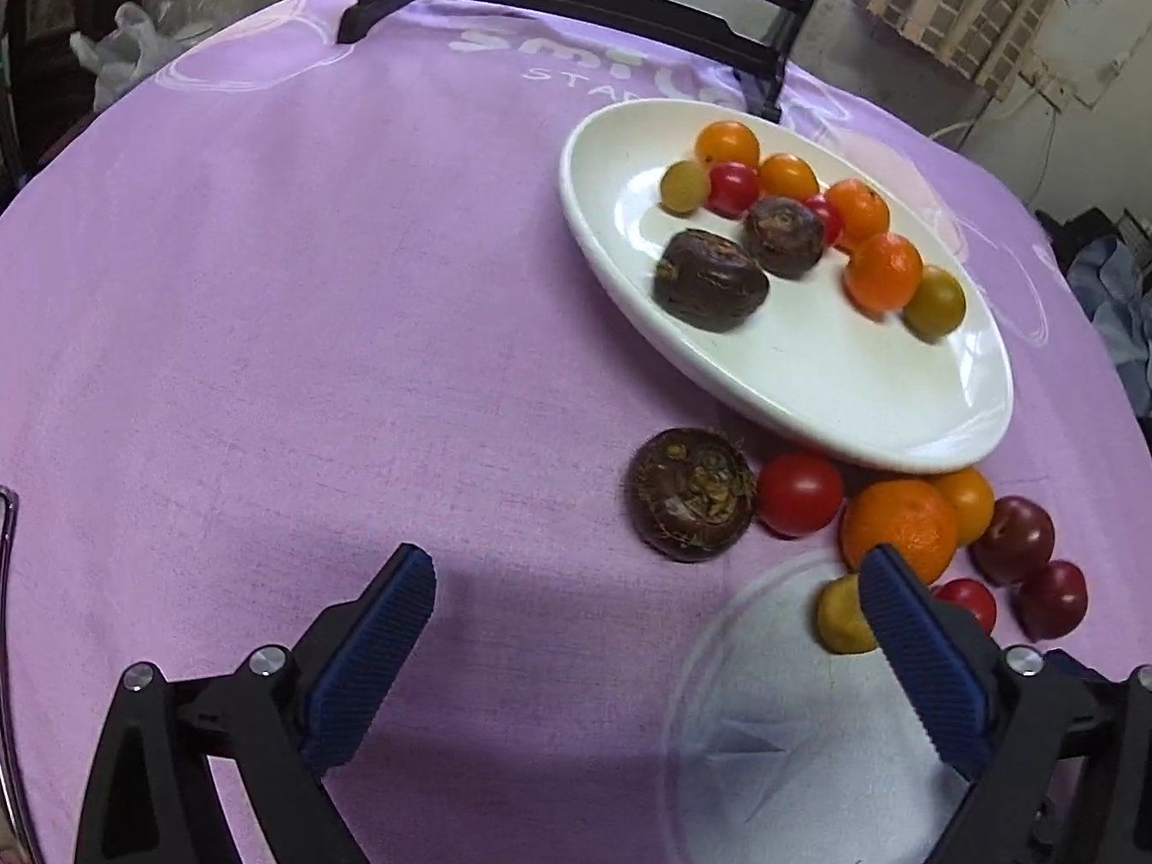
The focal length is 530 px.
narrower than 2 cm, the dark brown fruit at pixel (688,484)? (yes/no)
No
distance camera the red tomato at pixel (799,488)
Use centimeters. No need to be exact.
The red tomato at pixel (799,488) sits about 16 cm away.
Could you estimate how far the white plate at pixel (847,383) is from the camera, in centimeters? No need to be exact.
It's roughly 23 cm from the lens.
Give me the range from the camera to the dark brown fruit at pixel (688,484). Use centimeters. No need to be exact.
Depth: 15 cm.
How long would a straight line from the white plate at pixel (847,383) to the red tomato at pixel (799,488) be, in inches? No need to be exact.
About 3 in, straight-line.
